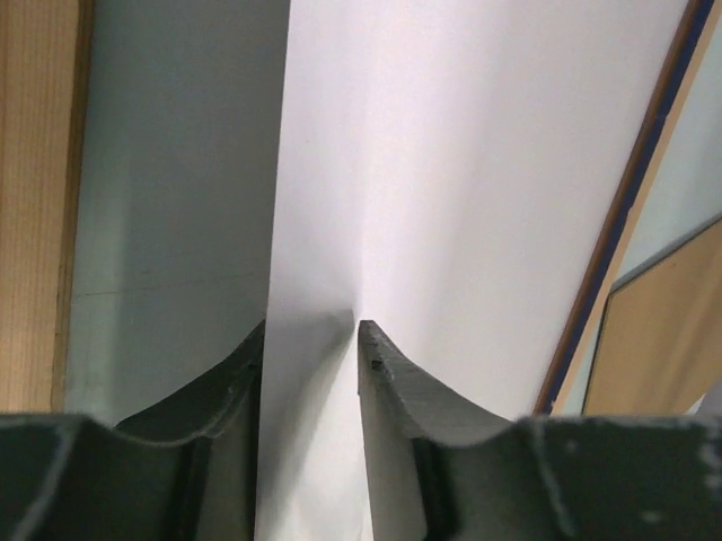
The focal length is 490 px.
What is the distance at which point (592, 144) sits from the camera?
0.910 feet

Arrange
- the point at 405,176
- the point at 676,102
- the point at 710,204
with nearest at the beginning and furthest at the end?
1. the point at 405,176
2. the point at 676,102
3. the point at 710,204

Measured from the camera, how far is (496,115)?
8.11 inches

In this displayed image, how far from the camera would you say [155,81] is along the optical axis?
131 mm

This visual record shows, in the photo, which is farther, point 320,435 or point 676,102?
point 676,102

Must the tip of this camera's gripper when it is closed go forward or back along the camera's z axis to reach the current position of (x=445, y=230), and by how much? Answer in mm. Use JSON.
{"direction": "forward", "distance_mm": 57}

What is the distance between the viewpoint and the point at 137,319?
152mm

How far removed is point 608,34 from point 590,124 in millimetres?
44

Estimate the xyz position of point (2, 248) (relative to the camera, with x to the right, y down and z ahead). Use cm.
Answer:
(-8.4, -0.5, 10.7)

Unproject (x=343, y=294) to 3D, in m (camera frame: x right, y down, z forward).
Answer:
(-0.006, 0.008, 0.156)

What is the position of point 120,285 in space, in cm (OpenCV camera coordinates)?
(-7.5, 0.5, 14.5)

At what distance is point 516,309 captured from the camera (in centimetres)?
28.5

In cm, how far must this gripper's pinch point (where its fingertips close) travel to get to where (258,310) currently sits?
4.2

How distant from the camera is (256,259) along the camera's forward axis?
0.568 ft

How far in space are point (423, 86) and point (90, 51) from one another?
0.10 m

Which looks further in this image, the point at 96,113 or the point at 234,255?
the point at 234,255

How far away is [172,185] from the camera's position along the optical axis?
14.5 cm

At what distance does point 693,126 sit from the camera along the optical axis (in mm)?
368

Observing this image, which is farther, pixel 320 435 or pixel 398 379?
pixel 320 435

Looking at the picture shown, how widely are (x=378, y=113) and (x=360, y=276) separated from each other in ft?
0.17

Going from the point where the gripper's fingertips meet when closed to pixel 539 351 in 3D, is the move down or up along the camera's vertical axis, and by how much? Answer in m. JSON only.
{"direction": "down", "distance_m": 0.034}

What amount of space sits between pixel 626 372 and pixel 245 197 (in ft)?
1.42

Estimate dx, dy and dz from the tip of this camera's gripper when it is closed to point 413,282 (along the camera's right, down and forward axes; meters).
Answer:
(0.035, -0.014, 0.052)

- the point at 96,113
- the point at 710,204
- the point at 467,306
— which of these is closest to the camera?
the point at 96,113

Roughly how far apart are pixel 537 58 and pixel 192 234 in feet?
0.55

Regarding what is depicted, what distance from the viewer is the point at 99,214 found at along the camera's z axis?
134 millimetres

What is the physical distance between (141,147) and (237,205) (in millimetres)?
36
